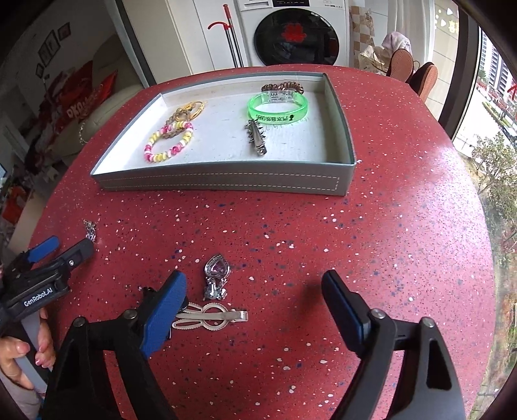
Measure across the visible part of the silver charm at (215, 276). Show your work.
Real size ~ 1.5 cm
Opposite edges: (205, 276), (227, 277)
Size in the image = sqrt((227 - 205)**2 + (277 - 276)**2) = 22 px
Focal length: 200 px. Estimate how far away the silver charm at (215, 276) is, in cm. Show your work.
Depth = focal length * real size / size in the image = 200 * 1.5 / 22 = 13.6 cm
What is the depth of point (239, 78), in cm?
25.2
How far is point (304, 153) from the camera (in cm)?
17.8
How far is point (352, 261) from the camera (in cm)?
12.5
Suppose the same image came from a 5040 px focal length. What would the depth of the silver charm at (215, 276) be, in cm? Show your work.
Depth = focal length * real size / size in the image = 5040 * 1.5 / 22 = 343.6 cm
